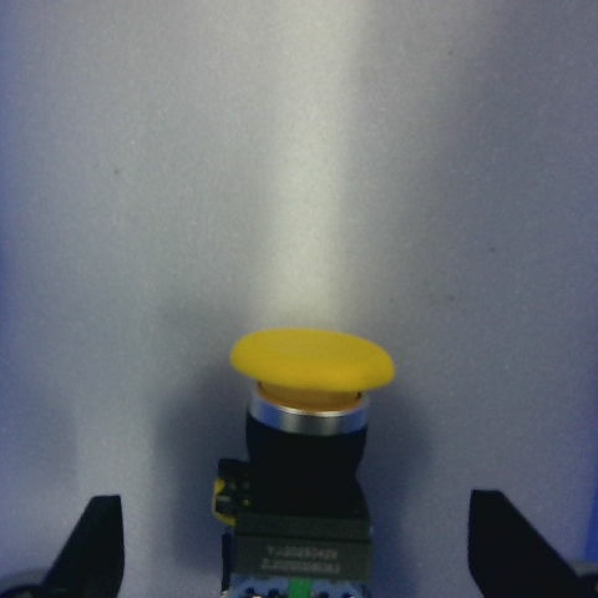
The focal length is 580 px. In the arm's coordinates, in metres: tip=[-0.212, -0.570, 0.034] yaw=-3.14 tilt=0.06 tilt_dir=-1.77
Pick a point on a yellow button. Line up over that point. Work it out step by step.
Yellow button: at (290, 358)
Where the gripper would land: (293, 507)
Error right in the picture ≈ -0.001 m
Error up in the picture ≈ 0.044 m
Picture right, in the arm's axes = (cos(yaw), sin(yaw)) = (cos(-3.14), sin(-3.14)) = (-1.000, -0.002)
Picture up, in the arm's axes = (-sin(yaw), cos(yaw)) = (0.002, -1.000)
Move = error right · picture right + error up · picture up = -0.001 · (-1.000, -0.002) + 0.044 · (0.002, -1.000) = (0.001, -0.044) m
Goal = tip + move = (-0.212, -0.570) + (0.001, -0.044) = (-0.211, -0.614) m
Length of the move = √(0.001² + (-0.044)²) = 0.044 m
Lined up before moving (within 0.02 m)? 0.044 ≥ 0.02, so no
